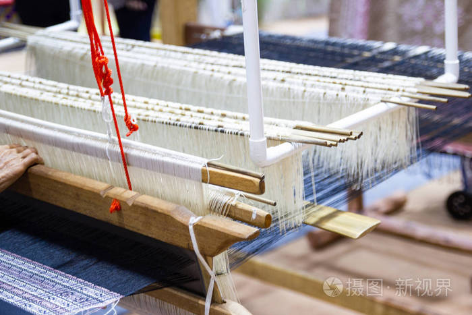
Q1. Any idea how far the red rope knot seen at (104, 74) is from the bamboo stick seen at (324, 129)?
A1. 0.45 m

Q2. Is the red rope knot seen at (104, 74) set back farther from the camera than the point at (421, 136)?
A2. no

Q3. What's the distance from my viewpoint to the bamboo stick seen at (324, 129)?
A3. 1.87 m

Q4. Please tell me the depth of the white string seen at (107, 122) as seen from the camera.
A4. 1.87 m

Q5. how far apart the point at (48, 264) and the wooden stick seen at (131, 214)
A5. 0.21 m

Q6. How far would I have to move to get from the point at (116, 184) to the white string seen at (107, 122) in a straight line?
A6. 0.15 m

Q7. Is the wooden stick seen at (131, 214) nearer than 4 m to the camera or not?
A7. yes

